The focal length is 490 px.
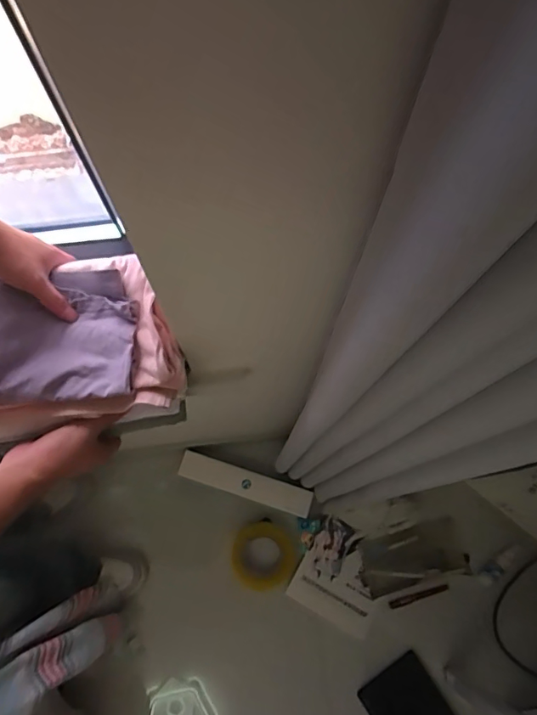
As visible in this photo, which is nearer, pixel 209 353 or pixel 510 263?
pixel 510 263

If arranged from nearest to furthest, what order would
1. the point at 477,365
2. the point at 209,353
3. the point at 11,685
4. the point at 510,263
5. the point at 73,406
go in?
the point at 510,263 → the point at 477,365 → the point at 73,406 → the point at 209,353 → the point at 11,685

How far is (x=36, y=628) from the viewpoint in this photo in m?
0.841

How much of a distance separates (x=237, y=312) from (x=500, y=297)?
0.422m

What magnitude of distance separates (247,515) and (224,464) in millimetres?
135

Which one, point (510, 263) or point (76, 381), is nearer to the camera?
point (510, 263)

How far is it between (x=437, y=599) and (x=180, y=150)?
107.9 cm

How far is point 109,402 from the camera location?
0.524 metres

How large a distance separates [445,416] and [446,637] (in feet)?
3.068

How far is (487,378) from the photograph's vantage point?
28.6 centimetres

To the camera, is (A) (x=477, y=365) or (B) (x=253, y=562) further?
(B) (x=253, y=562)

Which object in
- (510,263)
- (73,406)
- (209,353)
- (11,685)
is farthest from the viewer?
(11,685)

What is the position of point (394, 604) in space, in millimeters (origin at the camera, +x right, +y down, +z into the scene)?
(282, 552, 1106)

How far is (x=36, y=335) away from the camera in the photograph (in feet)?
1.787

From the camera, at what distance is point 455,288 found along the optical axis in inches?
8.17

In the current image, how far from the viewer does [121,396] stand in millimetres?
522

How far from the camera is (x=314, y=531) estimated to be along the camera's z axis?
111.2 cm

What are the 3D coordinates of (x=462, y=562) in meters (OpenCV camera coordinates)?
(0.439, 0.464, 1.118)

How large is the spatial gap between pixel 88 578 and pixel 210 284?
2.473ft

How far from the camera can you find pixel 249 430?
3.689 ft

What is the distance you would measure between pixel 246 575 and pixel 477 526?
1.760ft

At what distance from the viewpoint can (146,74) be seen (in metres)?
0.396

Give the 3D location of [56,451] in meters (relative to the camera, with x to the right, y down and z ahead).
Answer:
(-0.223, 0.099, 0.520)
